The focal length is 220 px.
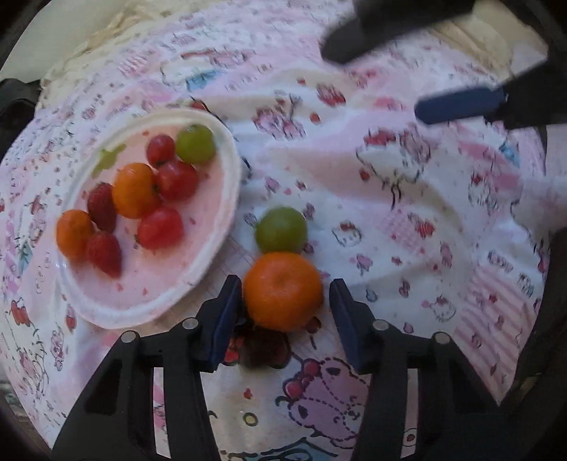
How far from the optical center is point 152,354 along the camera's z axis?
61 millimetres

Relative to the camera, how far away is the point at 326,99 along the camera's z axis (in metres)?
0.183

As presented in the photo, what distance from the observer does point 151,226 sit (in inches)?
5.12

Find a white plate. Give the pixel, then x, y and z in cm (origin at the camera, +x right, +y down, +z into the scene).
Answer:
[232, 170], at (-3.6, -3.9, 14.3)

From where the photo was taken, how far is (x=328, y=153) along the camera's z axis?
5.72 inches

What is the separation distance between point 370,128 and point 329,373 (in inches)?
6.77

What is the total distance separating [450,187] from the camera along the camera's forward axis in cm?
13.4

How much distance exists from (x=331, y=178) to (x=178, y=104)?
165mm

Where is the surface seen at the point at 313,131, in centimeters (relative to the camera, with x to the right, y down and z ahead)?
(2.4, -8.2, 17.2)

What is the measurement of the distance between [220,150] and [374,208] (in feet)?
0.397

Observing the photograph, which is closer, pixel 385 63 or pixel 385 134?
pixel 385 134

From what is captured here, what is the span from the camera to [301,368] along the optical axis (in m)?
0.102

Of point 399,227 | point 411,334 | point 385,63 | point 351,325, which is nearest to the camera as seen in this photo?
point 351,325

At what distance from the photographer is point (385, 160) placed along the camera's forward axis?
0.136 metres

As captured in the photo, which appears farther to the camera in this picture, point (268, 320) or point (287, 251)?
point (287, 251)

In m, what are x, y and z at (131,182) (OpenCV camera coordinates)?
(-0.111, -0.033, 0.127)

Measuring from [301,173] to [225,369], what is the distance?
0.459 feet

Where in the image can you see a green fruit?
(281, 229)

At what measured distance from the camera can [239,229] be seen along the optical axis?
0.144 m
